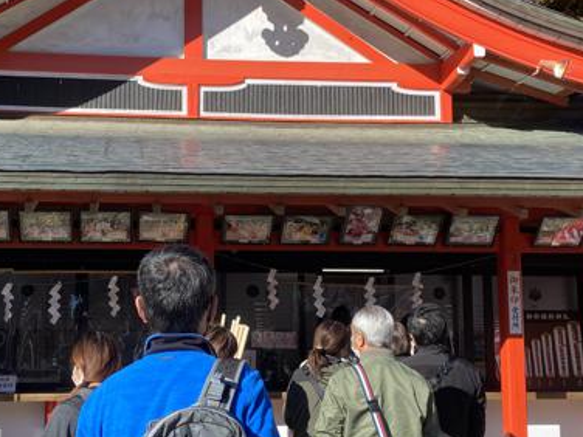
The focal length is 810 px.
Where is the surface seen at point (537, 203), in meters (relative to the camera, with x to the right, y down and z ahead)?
(2.06, -0.12, 7.16)

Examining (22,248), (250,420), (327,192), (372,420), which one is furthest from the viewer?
(22,248)

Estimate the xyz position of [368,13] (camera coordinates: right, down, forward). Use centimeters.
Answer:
(80, -219, 890)

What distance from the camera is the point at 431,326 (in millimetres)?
4751

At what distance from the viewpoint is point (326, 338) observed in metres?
4.94

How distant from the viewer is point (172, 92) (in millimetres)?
8510

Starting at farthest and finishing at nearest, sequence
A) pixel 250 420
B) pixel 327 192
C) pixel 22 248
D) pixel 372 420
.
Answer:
pixel 22 248 → pixel 327 192 → pixel 372 420 → pixel 250 420

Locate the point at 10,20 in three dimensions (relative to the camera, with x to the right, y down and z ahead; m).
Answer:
(-2.90, -2.05, 8.18)

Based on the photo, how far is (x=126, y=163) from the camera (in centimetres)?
649

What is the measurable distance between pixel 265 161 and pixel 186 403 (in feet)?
16.1

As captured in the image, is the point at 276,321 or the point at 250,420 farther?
the point at 276,321

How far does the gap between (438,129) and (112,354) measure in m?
6.26

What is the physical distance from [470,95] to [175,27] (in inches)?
133

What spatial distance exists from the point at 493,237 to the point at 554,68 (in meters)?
1.82

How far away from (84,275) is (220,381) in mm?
6402

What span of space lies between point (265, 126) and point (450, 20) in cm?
212

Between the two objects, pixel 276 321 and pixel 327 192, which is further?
pixel 276 321

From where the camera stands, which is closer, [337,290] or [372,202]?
[372,202]

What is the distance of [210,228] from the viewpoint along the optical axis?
24.0 ft

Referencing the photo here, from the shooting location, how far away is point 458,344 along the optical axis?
29.7 feet

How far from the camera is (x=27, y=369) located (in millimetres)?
8006

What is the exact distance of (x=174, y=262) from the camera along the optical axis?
7.52 feet

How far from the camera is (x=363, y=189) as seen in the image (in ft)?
21.3
